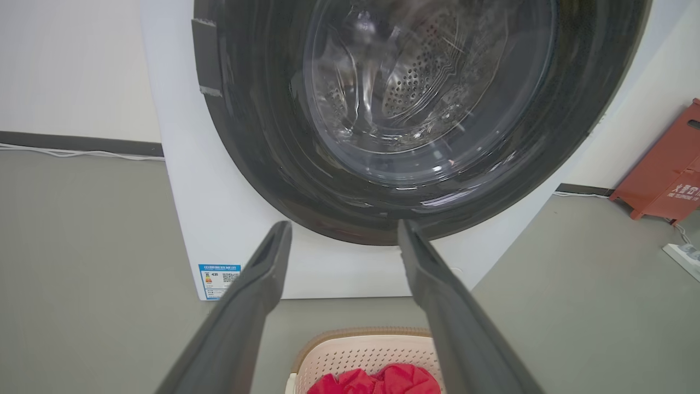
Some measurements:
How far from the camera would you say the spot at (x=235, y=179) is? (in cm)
35.3 centimetres
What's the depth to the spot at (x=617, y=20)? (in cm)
27.5 centimetres
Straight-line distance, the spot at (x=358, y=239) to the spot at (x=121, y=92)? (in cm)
92.5 centimetres
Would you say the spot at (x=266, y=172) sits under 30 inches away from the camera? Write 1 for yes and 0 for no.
1
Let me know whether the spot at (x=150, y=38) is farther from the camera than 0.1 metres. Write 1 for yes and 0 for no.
1
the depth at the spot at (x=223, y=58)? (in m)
0.235 metres
